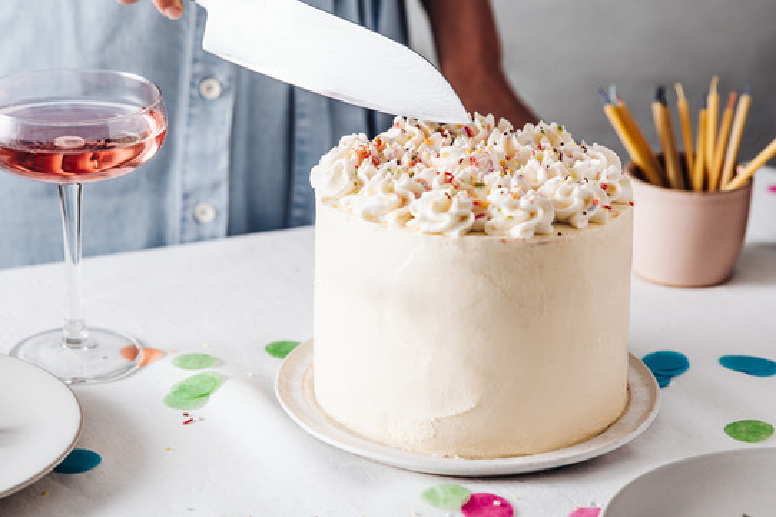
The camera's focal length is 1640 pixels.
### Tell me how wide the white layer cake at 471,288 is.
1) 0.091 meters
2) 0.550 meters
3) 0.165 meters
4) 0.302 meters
3

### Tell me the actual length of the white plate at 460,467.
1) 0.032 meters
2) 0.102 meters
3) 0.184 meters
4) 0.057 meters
3

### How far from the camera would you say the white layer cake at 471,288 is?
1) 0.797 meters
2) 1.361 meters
1

